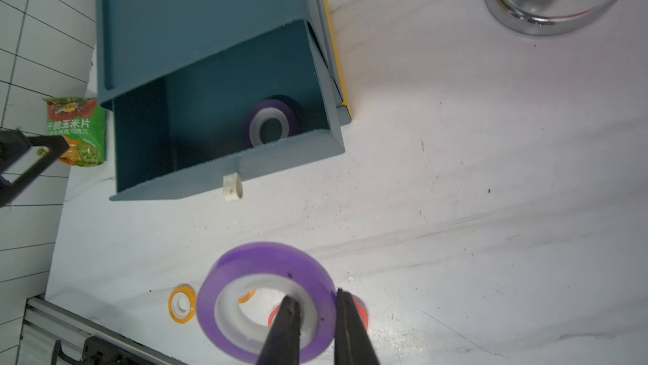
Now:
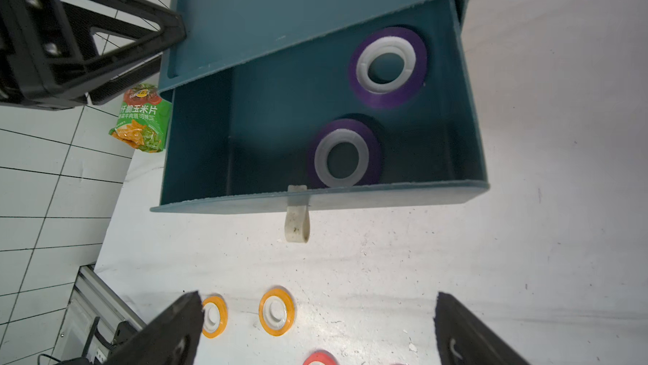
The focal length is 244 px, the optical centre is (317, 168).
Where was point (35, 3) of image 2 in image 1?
moved
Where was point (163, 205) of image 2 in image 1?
[120, 192]
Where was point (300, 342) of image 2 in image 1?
[264, 302]
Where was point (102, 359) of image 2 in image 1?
out of view
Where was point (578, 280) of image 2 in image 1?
[450, 200]
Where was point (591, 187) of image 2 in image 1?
[453, 134]
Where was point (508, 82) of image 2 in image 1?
[396, 63]
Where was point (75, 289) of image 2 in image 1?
[25, 322]
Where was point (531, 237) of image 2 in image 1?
[420, 176]
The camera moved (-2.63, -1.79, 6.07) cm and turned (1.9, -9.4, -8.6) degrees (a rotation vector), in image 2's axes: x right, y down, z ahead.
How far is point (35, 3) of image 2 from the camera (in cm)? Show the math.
In image 1: it moved, so can't triangulate
Depth by eye ≈ 12.6 cm
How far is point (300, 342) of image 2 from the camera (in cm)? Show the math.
In image 1: (264, 302)
Lens distortion: small, but non-square pixels can throw off triangulation
Depth by eye ≈ 32.0 cm
